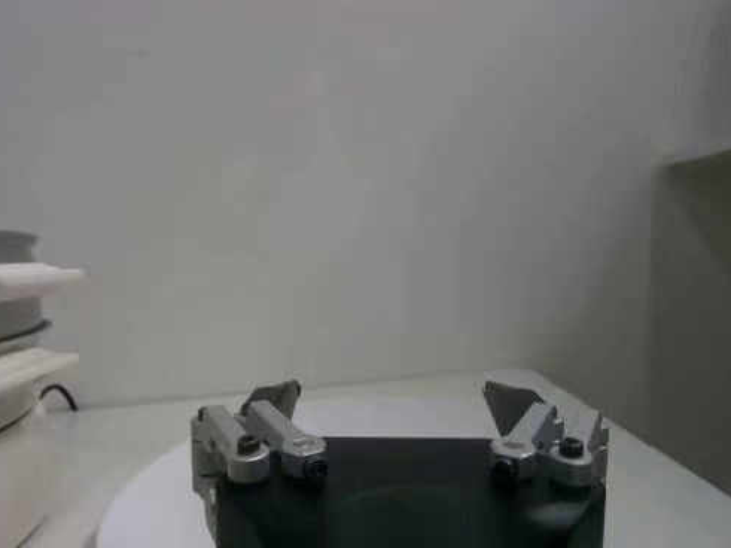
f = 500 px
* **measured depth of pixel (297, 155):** 64 cm.
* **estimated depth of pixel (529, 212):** 66 cm.
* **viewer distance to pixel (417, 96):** 64 cm.
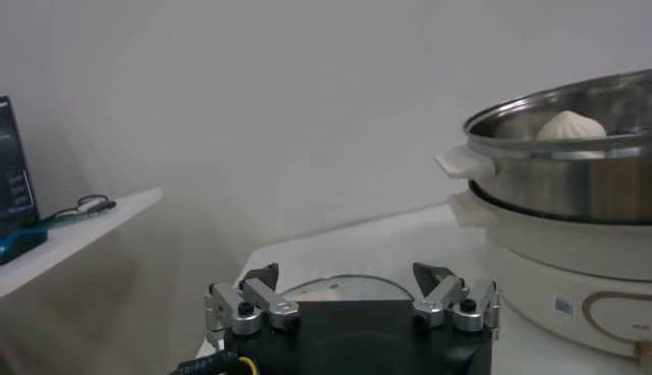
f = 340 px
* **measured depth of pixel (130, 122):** 73 cm.
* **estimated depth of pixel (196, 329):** 88 cm.
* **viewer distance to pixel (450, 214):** 68 cm.
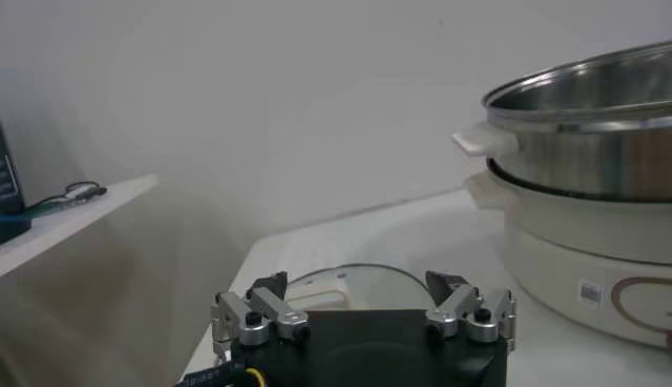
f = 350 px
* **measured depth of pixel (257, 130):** 70 cm.
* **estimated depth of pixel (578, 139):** 26 cm.
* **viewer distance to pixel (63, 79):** 69 cm.
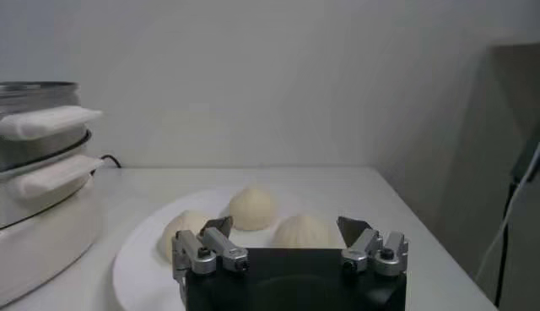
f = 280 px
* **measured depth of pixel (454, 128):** 61 cm.
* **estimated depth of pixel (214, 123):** 63 cm.
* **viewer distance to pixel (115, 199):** 52 cm.
